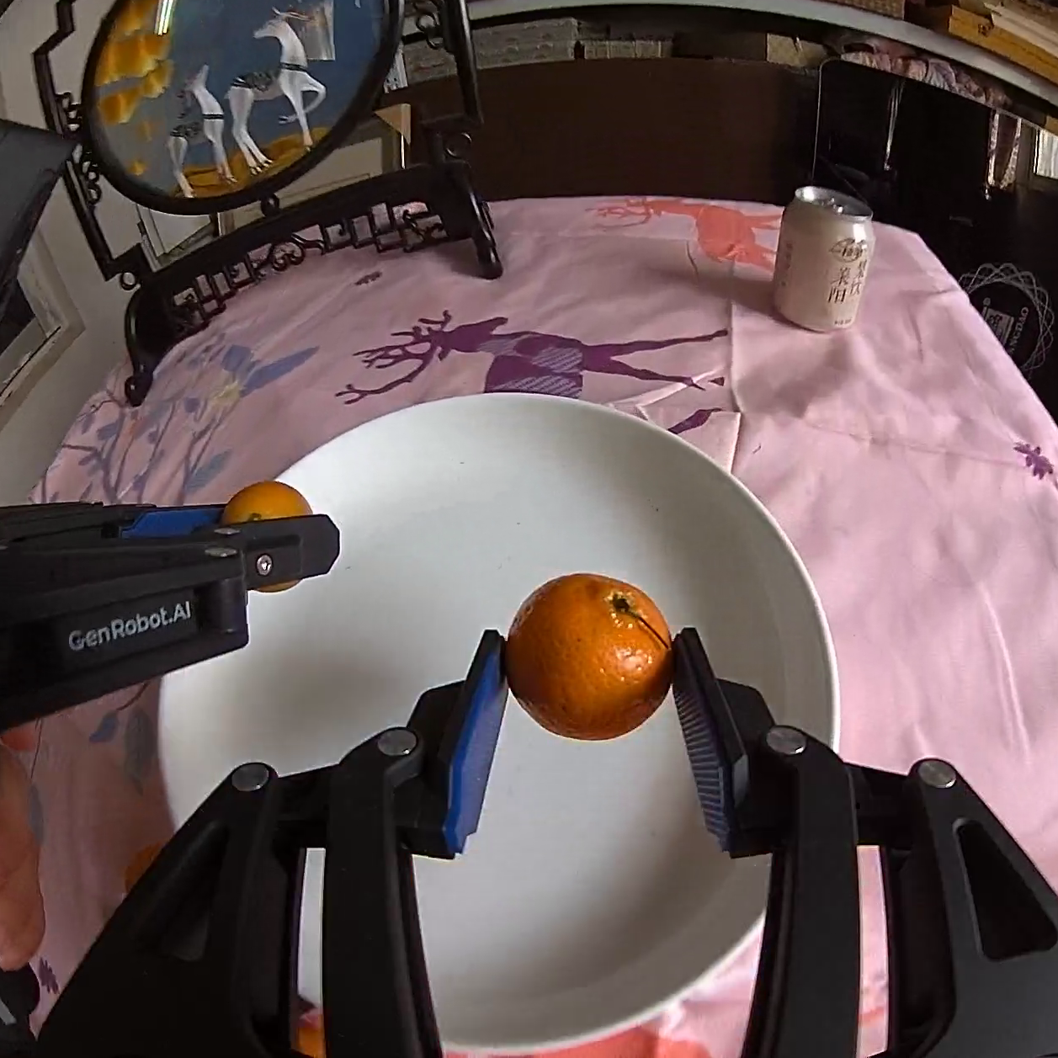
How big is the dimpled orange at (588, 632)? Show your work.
Physical size ≈ 3.7 cm
Opposite edges: (588, 573), (588, 741)
Apparent size = 741 - 573 = 168 px
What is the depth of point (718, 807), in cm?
7.0
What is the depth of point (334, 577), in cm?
20.9
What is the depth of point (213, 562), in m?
0.075
